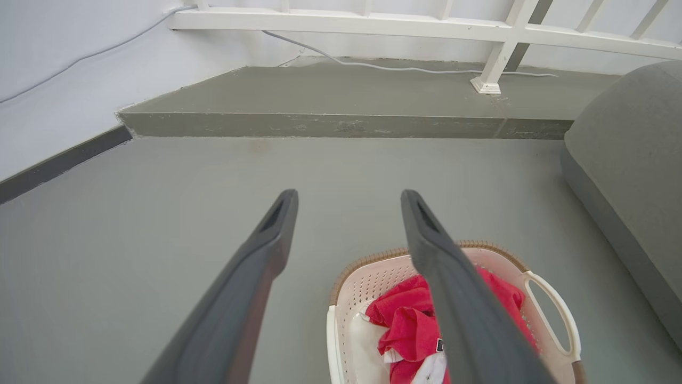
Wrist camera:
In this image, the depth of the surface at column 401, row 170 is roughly 65.6 cm.
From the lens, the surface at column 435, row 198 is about 60.3 cm away.
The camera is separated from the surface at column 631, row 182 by 44.3 cm.
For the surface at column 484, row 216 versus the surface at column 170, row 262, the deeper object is the surface at column 484, row 216.
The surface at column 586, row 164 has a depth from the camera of 53.3 cm.
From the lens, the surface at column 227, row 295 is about 6.6 cm away.
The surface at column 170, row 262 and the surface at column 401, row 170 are 53.6 cm apart.
